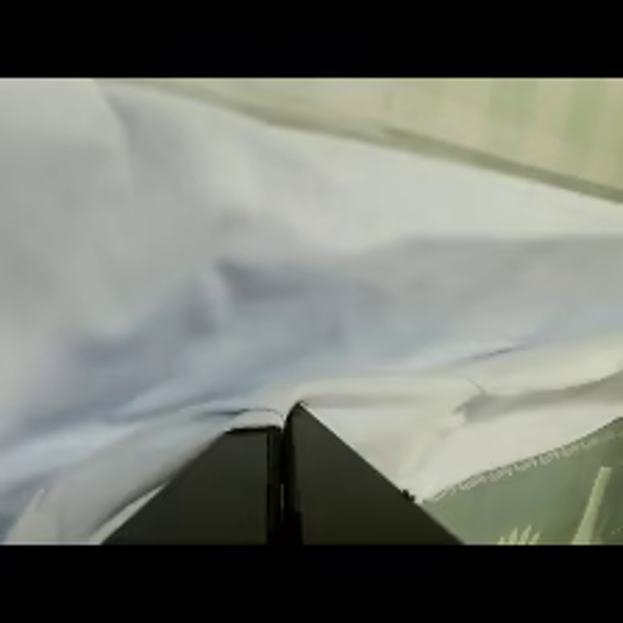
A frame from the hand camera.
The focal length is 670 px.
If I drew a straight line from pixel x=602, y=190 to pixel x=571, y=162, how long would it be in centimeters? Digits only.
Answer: 4.8
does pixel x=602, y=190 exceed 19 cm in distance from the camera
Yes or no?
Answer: Yes.
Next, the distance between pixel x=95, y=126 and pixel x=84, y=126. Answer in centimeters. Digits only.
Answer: 0.4
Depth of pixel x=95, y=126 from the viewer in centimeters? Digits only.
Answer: 22.0
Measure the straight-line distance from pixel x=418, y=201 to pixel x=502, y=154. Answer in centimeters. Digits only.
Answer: 6.9
